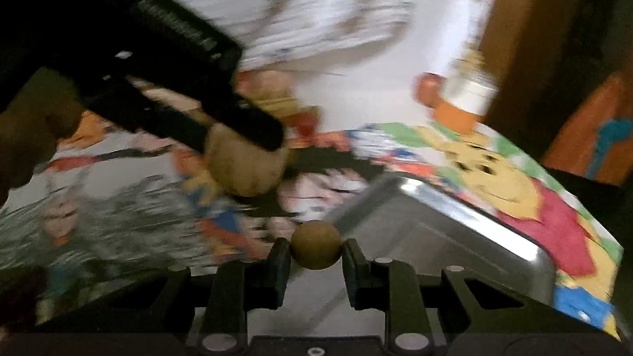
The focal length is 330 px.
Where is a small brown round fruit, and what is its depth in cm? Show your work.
Position in the image: (316, 243)
Opposite edges: (316, 221), (316, 269)
Size in pixels = 269 − 221 = 48 px
Physical size ≈ 1.9 cm
Distance = focal length × physical size / size in pixels = 330 × 1.9 / 48 = 13.1 cm
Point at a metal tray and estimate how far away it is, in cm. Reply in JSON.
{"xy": [406, 219], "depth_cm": 29.1}
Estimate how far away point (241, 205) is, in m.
0.262
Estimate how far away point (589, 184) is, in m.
0.810
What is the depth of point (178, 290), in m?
0.075
